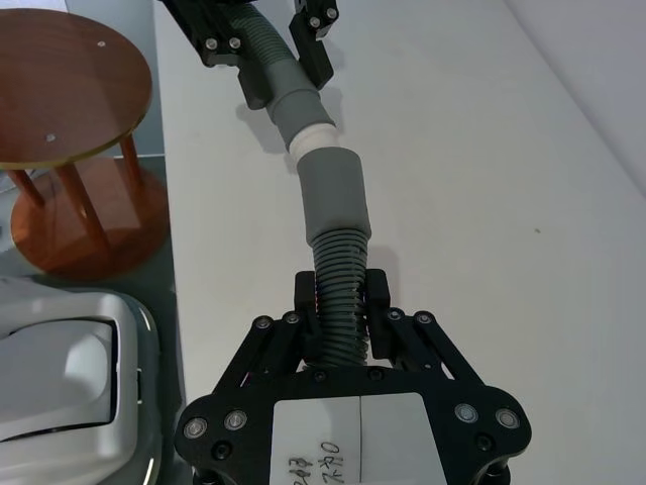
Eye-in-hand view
sensor-to-spot at (260, 438) distance (mm) = 106
farther object (the spot at (537, 369) | the spot at (134, 327)) = spot at (134, 327)
closest between the spot at (28, 120) and the spot at (361, 37) = spot at (361, 37)
the spot at (382, 318) distance to camera (mm) = 160
the spot at (327, 411) depth from viewpoint (mm) = 113
straight-line distance the spot at (537, 369) to the spot at (260, 438) (mm) = 263
